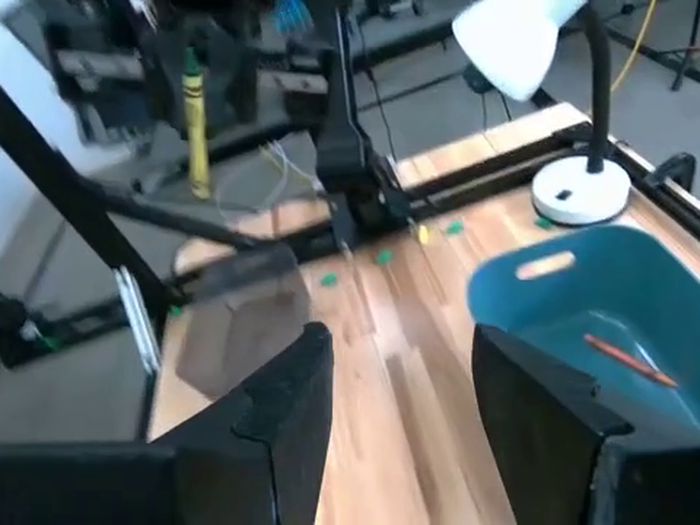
[request] Which of these is closer to the viewer: the surface at (180, 32) or the surface at (409, 289)?
[reply] surface at (180, 32)
[request] need distance the surface at (519, 455) to the surface at (626, 41)
[mm] Digits only.
[reply] 3259
[request] The surface at (314, 388) or the surface at (626, 41): which one is nearer the camera?
[reply] surface at (314, 388)
[request] Tell me how far into the scene the surface at (531, 502) sits, measured from the camera. [mm] Digits only.
[reply] 76
[request] Order the surface at (519, 455) and the surface at (41, 280) by distance to the camera: which is closest?
[reply] surface at (519, 455)
[request] Q: distance between the surface at (314, 388) and the surface at (41, 280) (mm)? Digits only.
[reply] 3163
